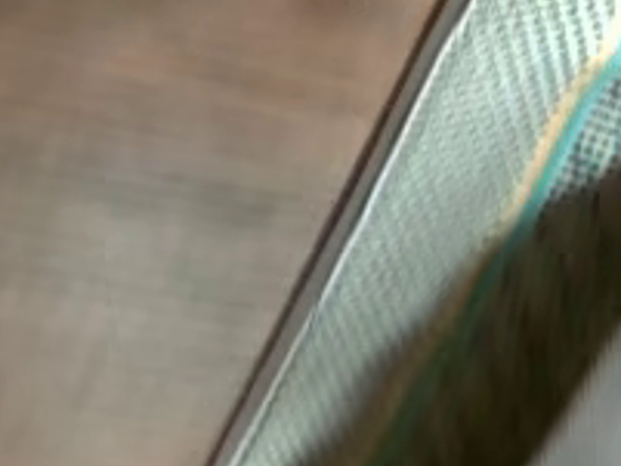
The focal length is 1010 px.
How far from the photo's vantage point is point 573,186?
5.48 inches

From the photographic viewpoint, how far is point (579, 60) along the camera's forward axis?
12.9 centimetres

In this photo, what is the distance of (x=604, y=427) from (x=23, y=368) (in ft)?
0.30

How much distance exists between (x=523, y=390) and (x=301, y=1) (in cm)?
7.2

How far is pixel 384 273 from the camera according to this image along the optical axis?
0.15 metres

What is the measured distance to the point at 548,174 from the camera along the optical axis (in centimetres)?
13.8

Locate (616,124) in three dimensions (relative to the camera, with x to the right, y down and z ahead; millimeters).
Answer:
(41, -14, 134)

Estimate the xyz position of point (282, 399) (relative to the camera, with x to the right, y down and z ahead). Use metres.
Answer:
(-0.004, 0.026, 0.160)

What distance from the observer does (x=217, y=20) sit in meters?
0.13

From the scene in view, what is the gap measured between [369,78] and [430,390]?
0.05 metres

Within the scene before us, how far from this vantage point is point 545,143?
135 mm

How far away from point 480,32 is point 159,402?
0.08 metres

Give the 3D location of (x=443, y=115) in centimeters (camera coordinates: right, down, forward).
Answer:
(1.8, -1.6, 13.3)

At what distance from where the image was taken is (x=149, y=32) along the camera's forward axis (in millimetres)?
127

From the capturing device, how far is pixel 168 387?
0.522 feet

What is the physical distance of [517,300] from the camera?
0.15 meters
